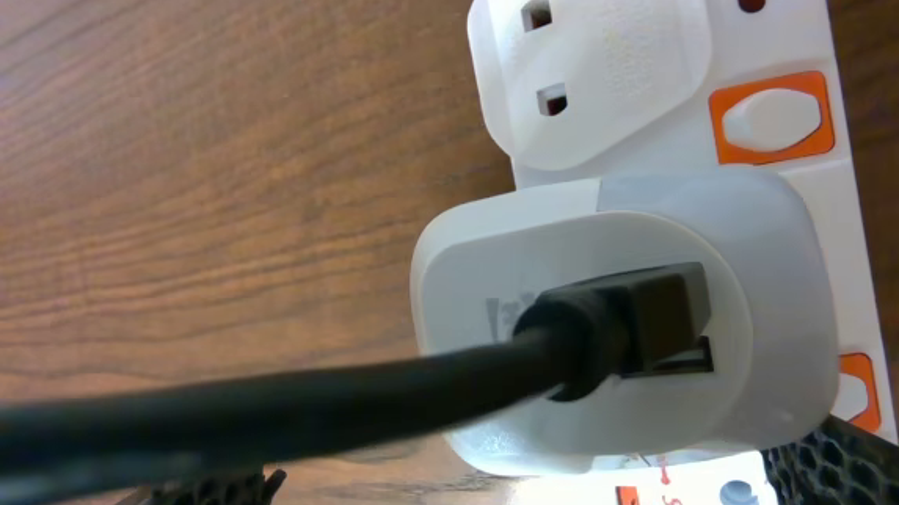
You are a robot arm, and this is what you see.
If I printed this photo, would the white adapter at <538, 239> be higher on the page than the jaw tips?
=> yes
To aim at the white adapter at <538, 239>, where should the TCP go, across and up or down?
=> 0.7 centimetres right and 4.4 centimetres up
